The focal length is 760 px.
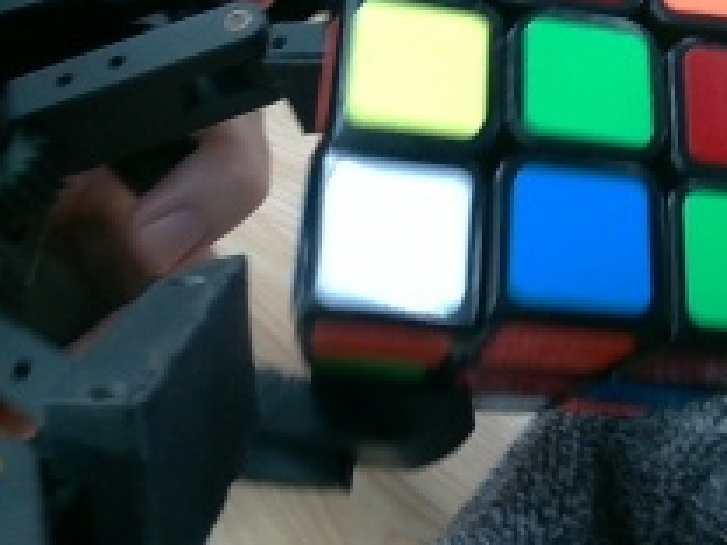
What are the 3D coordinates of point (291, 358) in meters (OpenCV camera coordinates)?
(-0.024, 0.030, 0.269)

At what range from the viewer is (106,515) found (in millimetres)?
70

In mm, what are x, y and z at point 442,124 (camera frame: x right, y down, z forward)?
(10, -19, 95)

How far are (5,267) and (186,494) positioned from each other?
8.0 cm

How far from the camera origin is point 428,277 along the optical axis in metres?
0.09

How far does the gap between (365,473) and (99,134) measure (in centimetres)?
12.0

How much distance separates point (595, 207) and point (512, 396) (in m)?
0.04

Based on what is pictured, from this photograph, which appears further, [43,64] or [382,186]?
[43,64]

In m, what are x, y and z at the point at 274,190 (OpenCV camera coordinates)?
(-0.040, -0.038, 0.355)

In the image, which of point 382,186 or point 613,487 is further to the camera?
point 613,487

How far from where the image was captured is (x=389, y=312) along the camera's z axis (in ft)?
0.29

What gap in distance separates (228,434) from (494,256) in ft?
0.12

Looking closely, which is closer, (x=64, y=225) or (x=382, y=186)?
(x=382, y=186)

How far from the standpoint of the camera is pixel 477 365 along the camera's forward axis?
0.10 m

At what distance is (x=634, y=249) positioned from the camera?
77 millimetres

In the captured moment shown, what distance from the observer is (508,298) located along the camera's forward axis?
0.289 feet

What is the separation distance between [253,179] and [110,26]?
4.2 centimetres

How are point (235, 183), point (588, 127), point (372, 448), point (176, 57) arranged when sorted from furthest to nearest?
1. point (235, 183)
2. point (176, 57)
3. point (372, 448)
4. point (588, 127)

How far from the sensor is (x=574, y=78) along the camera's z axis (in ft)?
0.29

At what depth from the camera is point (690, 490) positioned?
146 mm

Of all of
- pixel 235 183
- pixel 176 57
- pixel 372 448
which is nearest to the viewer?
pixel 372 448

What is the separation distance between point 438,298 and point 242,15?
0.270ft

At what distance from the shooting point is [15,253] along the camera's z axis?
0.471 ft
